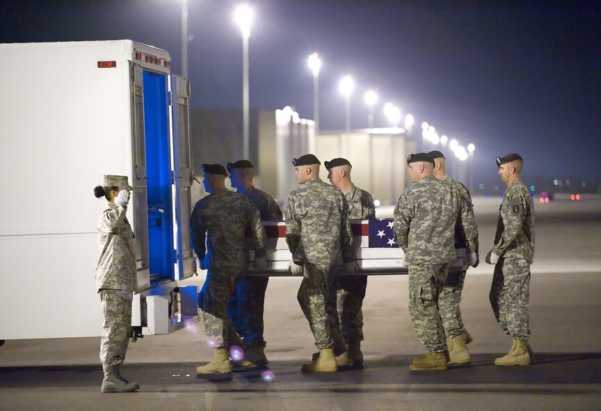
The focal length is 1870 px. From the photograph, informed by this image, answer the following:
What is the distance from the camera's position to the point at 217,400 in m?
16.0

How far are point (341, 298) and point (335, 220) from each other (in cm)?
137

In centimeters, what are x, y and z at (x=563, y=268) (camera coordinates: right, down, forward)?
(564, 135, 4022)

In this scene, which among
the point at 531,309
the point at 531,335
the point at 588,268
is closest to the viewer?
the point at 531,335

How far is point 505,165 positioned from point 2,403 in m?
6.07

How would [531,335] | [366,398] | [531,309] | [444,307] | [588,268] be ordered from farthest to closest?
1. [588,268]
2. [531,309]
3. [531,335]
4. [444,307]
5. [366,398]

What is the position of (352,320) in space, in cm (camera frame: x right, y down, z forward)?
(54, 119, 1947)

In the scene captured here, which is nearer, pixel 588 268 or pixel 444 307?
pixel 444 307

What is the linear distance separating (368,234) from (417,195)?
107 cm

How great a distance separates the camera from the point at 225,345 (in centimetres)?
1844

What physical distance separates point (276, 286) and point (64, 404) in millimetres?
20418

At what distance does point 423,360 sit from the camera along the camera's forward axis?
1814 cm

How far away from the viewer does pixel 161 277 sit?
1919 cm

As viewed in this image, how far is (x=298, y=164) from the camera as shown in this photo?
63.0 ft

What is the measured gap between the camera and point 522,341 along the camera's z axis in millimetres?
18516

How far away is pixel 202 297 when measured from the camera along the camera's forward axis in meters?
18.4

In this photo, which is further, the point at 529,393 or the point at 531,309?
the point at 531,309

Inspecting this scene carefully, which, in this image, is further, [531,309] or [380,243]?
[531,309]

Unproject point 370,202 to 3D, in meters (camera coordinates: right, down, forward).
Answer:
(0.78, -0.04, 20.78)

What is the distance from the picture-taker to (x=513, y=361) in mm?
18453

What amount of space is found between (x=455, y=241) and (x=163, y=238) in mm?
2977

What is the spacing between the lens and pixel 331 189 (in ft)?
61.5

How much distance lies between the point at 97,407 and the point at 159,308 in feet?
6.41
